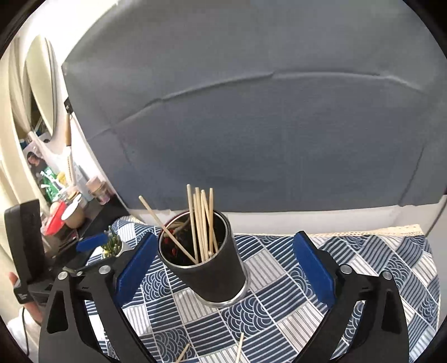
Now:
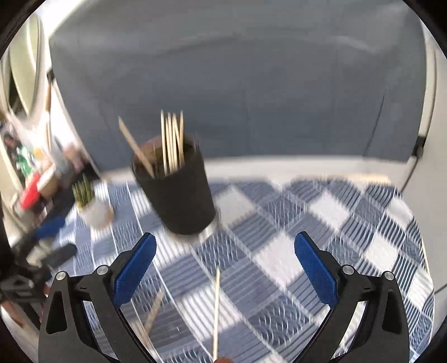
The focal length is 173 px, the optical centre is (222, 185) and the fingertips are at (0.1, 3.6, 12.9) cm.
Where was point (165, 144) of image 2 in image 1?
[194, 220]
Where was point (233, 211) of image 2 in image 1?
[264, 272]
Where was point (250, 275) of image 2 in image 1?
[273, 341]
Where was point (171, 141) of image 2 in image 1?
[200, 217]
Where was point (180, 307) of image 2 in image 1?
[203, 361]
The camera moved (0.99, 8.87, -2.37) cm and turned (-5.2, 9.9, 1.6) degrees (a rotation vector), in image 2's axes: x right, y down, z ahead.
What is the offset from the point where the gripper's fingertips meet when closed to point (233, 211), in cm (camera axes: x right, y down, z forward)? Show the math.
Same point in image 1: (264, 272)
Lens distortion: too large to triangulate
Depth by eye: about 33.9 cm
Right of the camera = (x - centre x) * depth / focal length = (233 - 222) * 33.9 / 173 = 2.2 cm
Down from the camera = (y - centre y) * depth / focal length = (211 - 185) * 33.9 / 173 = 5.1 cm
Offset = (right, down, depth) - fingertips = (2.2, 5.1, 33.9) - (0.1, 3.6, 12.9) = (2.1, 1.5, 21.0) cm
Would closing now pinch that exact spot? no
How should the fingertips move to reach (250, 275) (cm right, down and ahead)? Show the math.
Same point in image 1: (273, 341)
Lens distortion: too large to triangulate
Depth by eye: about 24.1 cm
Right of the camera: about 4.4 cm
Down from the camera: about 14.0 cm
Offset = (right, down, depth) - fingertips = (4.4, 14.0, 24.1) - (0.1, 3.6, 12.9) = (4.3, 10.4, 11.2) cm
Would closing now pinch that exact spot? no
